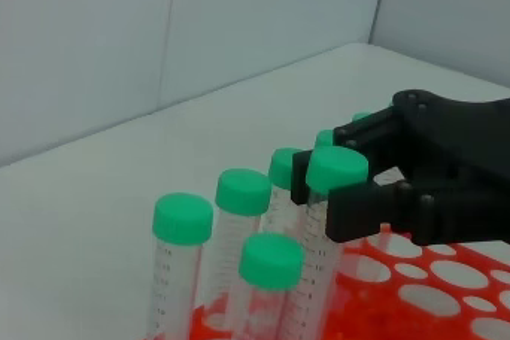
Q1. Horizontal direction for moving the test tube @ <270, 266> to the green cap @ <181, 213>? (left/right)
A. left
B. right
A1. A

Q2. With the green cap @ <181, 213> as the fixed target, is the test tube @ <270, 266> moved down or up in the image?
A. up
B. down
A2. A

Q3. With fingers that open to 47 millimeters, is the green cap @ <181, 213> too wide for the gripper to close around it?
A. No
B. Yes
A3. A

